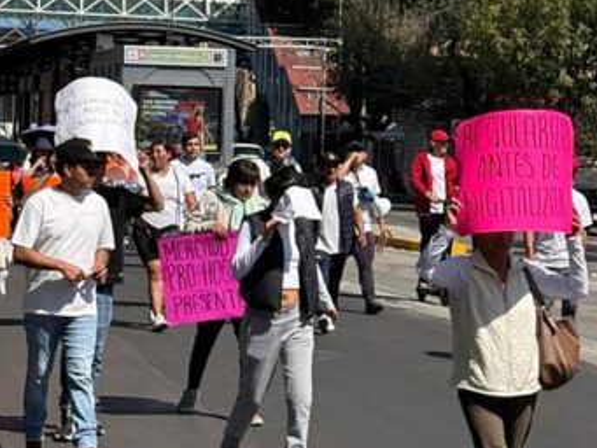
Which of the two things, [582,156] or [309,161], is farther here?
[309,161]

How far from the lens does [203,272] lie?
10.8 metres

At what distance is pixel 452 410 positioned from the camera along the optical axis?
38.2 feet

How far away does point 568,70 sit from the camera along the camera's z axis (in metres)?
51.1

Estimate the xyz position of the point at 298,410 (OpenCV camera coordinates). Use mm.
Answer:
(0, 953, 8589)

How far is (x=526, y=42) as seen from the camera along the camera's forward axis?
50878 mm

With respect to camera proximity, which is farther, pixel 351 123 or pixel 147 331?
pixel 351 123

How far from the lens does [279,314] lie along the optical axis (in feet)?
28.8

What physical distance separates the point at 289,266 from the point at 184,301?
206 centimetres

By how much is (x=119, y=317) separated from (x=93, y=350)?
317 inches

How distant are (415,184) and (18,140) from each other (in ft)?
46.2

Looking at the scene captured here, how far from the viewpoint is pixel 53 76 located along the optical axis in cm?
3518

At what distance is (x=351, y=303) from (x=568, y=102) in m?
33.9

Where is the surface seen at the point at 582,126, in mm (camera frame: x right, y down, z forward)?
(8118, -2786, 48688)

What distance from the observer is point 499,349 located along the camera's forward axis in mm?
7058

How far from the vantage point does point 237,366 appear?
13536 mm

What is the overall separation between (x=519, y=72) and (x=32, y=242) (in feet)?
143

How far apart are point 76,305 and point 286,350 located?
1.18 metres

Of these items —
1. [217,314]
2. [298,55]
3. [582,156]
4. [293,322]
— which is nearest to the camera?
[293,322]

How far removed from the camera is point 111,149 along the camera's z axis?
10.1m

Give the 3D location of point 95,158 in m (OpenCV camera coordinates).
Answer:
(-1.10, -0.36, 9.06)

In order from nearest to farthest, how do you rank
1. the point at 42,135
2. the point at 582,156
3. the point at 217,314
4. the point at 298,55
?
the point at 217,314, the point at 42,135, the point at 582,156, the point at 298,55
